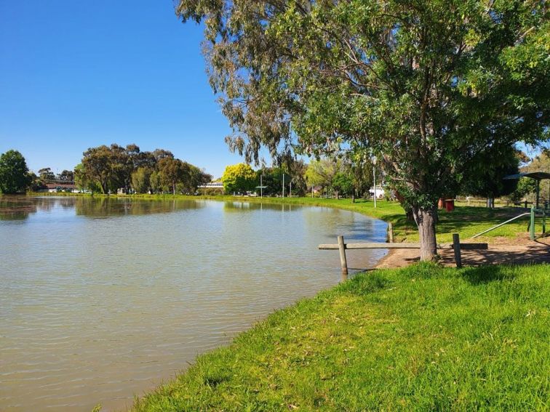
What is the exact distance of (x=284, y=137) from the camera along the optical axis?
18.0m

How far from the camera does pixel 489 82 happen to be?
22.7ft

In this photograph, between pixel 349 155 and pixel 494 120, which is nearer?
pixel 494 120

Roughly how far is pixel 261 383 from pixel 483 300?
146 inches

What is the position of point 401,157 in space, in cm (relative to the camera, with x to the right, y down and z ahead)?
(291, -112, 916)

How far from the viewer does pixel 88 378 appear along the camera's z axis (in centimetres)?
535

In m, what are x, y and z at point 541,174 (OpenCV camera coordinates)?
(11.38, -1.37, 16.95)

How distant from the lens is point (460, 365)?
401 centimetres

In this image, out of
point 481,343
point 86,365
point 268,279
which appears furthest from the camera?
point 268,279

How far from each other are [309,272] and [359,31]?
6897mm

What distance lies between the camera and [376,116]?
7805 millimetres

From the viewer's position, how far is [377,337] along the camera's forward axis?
5223mm

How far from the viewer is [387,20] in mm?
7477

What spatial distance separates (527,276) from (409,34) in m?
4.78

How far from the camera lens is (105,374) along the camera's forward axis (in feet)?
17.9

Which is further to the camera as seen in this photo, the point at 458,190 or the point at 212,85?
the point at 212,85

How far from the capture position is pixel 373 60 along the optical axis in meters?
8.91

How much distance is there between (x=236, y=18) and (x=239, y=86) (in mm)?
3205

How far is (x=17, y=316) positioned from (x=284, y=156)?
13.2 metres

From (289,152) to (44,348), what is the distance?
14013mm

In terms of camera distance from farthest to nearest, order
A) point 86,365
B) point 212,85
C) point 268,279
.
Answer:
point 212,85
point 268,279
point 86,365

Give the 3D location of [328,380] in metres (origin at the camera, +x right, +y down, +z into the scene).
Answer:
(0.56, 1.82, 4.14)

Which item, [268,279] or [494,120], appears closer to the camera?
[494,120]
